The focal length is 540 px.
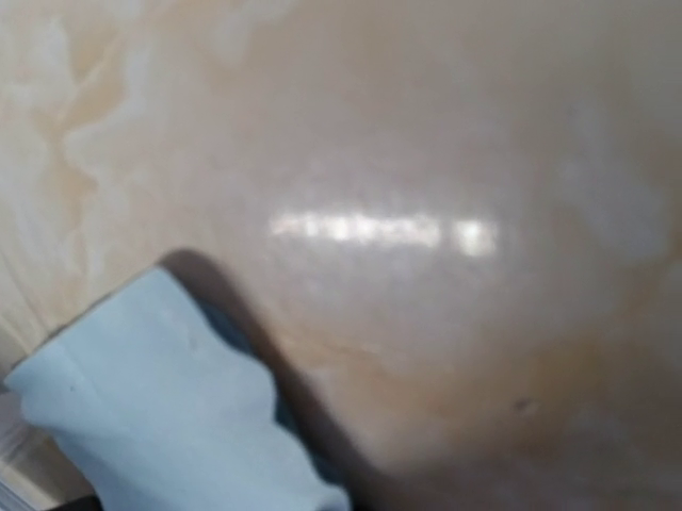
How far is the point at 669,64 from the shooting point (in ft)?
0.124

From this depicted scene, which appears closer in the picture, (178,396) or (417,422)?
(417,422)

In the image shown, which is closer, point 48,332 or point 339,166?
point 339,166

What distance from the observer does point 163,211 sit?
7.9 centimetres

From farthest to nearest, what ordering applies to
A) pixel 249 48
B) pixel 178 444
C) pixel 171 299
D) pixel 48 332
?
pixel 48 332 > pixel 178 444 > pixel 171 299 > pixel 249 48

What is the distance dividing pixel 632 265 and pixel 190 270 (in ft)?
0.202

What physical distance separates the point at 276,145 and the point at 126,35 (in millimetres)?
27

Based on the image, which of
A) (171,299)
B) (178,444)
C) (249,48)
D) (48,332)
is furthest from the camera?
(48,332)

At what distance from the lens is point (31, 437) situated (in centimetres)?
19.7

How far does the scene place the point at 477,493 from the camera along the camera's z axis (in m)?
0.074

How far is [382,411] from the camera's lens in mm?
75

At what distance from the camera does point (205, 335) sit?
3.22 inches

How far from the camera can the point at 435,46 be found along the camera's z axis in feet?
0.155

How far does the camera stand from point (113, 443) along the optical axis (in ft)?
0.418

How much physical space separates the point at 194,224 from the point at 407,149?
0.036 meters

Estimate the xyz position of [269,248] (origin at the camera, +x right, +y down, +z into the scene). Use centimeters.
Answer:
(-0.9, -0.1, 7.1)

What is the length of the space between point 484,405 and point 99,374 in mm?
83

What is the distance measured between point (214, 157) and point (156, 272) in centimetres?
2.4

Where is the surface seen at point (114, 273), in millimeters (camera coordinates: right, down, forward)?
(-40, 3, 95)

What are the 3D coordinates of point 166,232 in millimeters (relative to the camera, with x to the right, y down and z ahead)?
(-26, -4, 81)

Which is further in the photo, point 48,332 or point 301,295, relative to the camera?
point 48,332

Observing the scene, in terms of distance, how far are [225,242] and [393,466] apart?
0.043 metres

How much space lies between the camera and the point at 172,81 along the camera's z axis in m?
0.066
